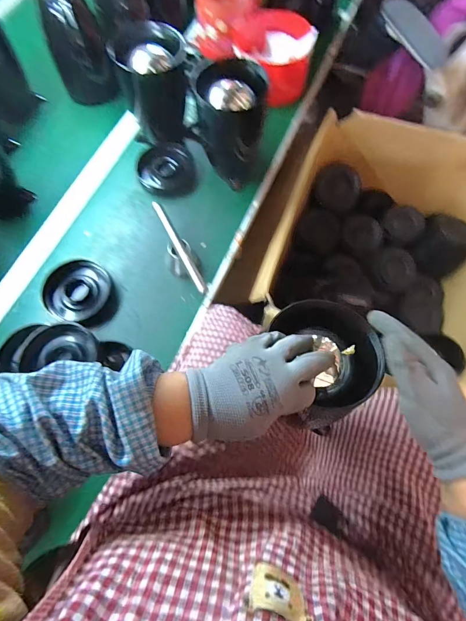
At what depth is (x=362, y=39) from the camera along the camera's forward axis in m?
1.045

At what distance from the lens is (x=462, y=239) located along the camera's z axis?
0.897 metres

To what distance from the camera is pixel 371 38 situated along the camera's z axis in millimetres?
1031

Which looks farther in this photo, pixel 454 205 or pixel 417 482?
pixel 454 205

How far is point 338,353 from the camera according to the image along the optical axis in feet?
1.256

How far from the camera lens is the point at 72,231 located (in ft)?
2.149

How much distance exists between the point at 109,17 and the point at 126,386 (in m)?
0.894

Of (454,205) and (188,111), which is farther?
(454,205)

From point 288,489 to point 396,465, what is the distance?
0.150 m

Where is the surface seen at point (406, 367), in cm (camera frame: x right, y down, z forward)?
(15.8, 5.2, 30.0)

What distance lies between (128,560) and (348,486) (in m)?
0.337

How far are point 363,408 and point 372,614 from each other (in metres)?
0.317

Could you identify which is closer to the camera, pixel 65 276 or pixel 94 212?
pixel 65 276

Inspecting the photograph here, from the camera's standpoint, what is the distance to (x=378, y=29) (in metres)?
1.011

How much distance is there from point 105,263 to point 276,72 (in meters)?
0.556

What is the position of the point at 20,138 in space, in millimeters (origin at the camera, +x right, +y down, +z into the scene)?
(-493, -400, 747)

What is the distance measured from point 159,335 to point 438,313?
0.746m

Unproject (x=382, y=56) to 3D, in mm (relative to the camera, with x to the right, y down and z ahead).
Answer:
(480, -818, 1043)

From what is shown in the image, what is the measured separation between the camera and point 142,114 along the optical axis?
2.188 ft

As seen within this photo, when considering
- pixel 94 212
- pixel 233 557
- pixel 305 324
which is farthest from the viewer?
pixel 94 212

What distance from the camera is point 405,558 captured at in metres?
0.392

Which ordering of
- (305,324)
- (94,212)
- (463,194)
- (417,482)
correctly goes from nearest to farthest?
1. (305,324)
2. (417,482)
3. (94,212)
4. (463,194)

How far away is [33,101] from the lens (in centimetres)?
75.9
